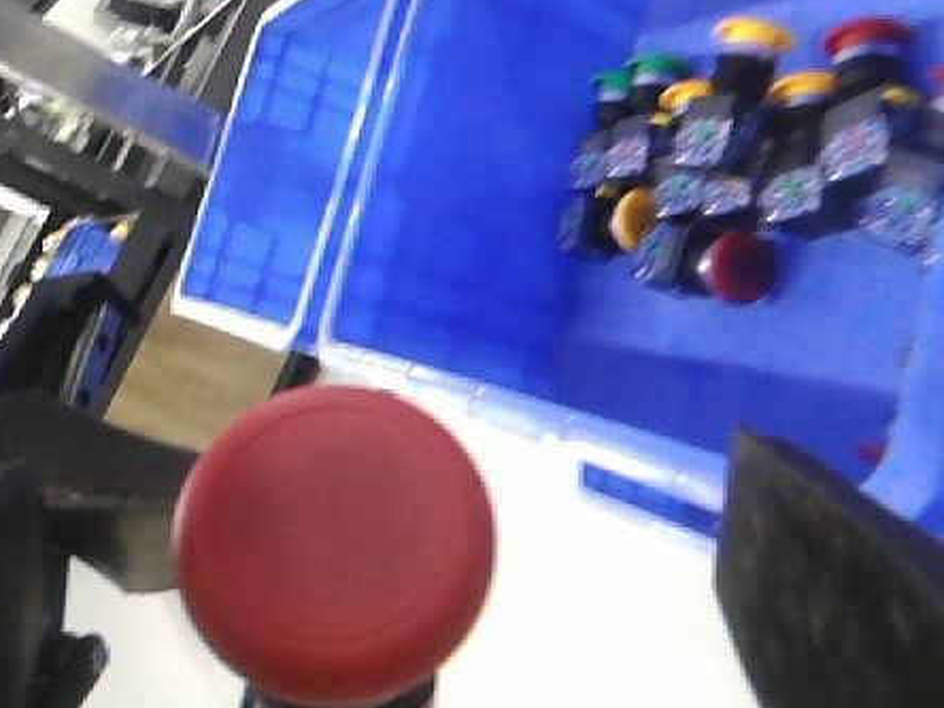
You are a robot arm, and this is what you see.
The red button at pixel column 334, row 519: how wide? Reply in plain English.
For the red button at pixel column 334, row 519, the width is 3.6 centimetres.
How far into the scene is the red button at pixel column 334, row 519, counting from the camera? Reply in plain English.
From the look of it, the red button at pixel column 334, row 519 is 12.0 centimetres from the camera.
